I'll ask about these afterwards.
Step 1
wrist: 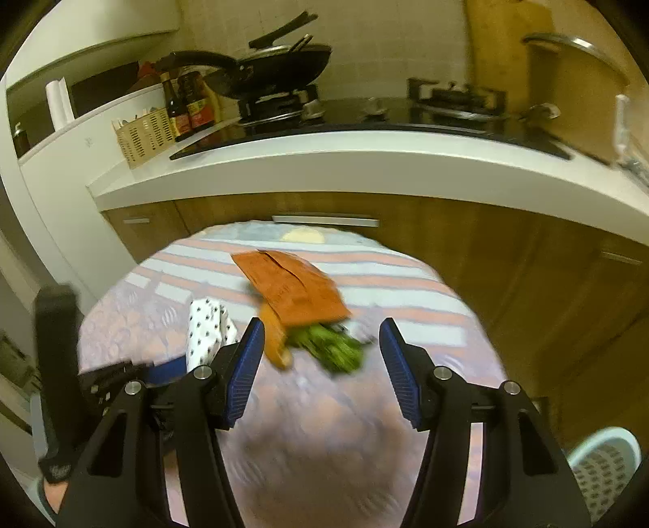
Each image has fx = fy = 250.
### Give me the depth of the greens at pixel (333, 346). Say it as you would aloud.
Eighteen centimetres.

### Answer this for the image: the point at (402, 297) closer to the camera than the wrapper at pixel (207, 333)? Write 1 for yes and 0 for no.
0

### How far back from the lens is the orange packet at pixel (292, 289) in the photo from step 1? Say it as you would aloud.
Nineteen centimetres.

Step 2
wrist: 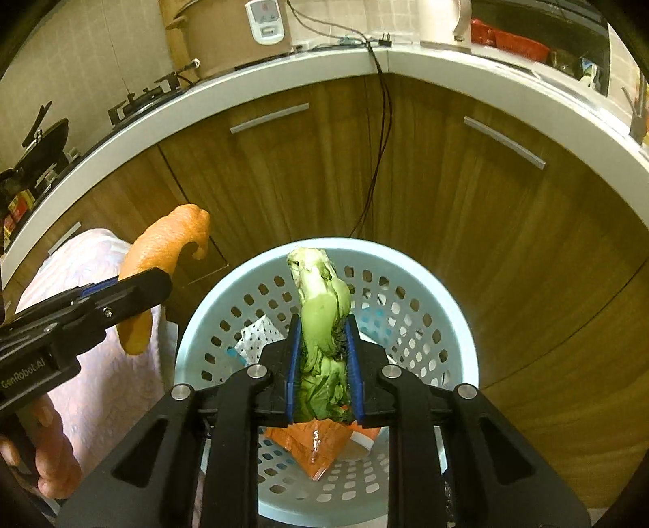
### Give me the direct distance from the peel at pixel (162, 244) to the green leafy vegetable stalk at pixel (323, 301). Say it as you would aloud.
Nine centimetres.

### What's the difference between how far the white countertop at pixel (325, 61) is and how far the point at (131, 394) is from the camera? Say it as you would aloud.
Sixteen centimetres.

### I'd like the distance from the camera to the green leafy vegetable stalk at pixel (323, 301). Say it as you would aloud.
Eleven centimetres.

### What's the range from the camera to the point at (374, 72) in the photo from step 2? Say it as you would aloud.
Thirty-five centimetres.

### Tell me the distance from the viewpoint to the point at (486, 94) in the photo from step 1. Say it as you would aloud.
Thirty-five centimetres.

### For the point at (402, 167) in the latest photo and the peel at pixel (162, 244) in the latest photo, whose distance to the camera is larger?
The point at (402, 167) in the latest photo.

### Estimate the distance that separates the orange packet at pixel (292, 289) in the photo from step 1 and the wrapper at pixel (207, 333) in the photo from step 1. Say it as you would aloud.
Eight centimetres.

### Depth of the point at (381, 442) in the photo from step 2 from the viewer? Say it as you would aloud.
Twenty-five centimetres.

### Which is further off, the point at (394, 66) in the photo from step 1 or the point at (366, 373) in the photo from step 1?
The point at (394, 66) in the photo from step 1.

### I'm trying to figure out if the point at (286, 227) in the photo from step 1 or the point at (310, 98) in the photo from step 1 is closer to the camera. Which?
The point at (286, 227) in the photo from step 1.

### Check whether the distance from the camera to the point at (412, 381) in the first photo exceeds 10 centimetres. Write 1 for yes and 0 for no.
0

